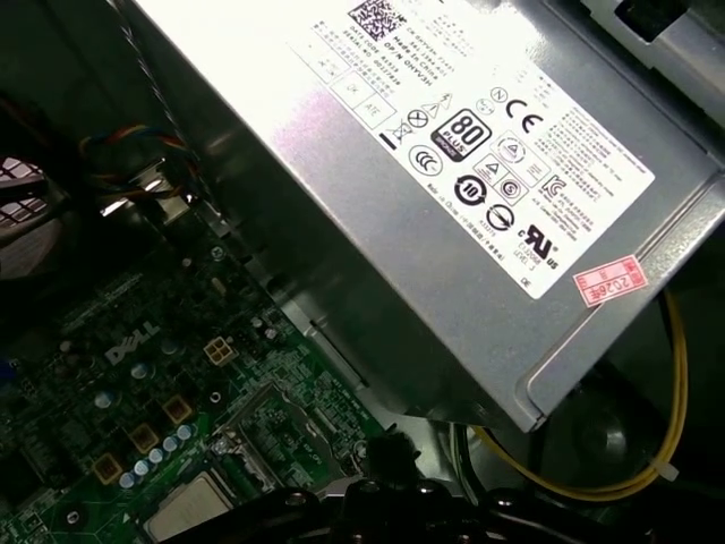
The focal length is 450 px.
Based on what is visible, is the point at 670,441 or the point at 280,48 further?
the point at 670,441

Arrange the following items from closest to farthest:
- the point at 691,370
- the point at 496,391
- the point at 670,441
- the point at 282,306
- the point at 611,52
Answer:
the point at 496,391
the point at 611,52
the point at 670,441
the point at 691,370
the point at 282,306

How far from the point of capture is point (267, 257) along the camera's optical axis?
20.7 centimetres

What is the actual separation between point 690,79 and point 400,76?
63mm

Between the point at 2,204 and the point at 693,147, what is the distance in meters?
0.202

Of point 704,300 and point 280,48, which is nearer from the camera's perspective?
point 280,48

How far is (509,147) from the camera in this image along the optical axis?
97 millimetres

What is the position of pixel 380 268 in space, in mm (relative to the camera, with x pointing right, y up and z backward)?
(3, 2, -87)

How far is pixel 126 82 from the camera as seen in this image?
149 mm

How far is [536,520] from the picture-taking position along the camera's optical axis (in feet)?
0.299

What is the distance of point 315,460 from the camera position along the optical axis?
0.207 m

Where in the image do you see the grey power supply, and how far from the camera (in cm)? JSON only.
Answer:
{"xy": [454, 204], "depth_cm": 9.2}

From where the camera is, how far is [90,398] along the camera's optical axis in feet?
0.671

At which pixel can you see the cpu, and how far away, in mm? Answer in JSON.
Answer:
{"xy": [194, 507], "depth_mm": 191}

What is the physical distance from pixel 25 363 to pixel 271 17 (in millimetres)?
198

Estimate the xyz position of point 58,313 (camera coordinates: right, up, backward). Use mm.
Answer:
(-146, -17, -212)

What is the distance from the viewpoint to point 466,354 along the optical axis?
3.30 inches

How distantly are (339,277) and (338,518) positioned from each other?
56mm

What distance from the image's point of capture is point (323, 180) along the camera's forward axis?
0.298 feet
